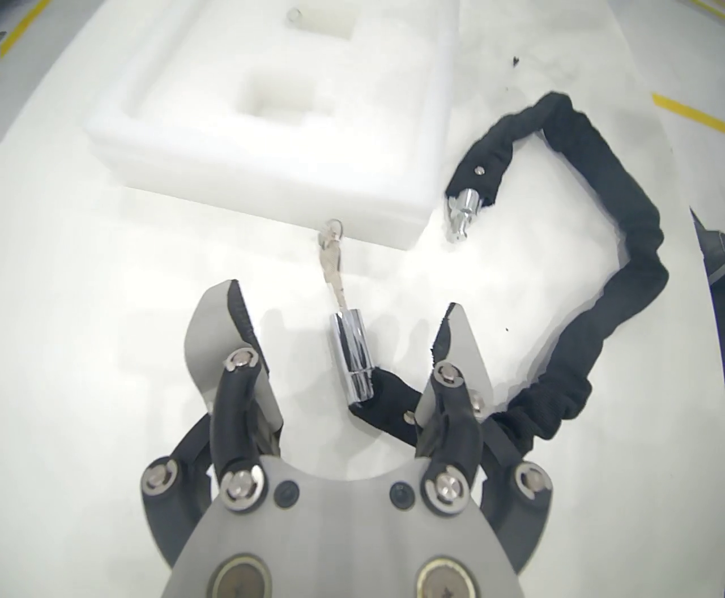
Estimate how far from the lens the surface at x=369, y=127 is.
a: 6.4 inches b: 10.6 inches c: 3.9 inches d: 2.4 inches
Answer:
a
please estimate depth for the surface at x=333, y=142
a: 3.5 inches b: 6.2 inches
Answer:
b
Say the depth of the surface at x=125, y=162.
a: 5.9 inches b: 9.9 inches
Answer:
a
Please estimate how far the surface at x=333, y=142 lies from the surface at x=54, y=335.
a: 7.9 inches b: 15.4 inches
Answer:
a
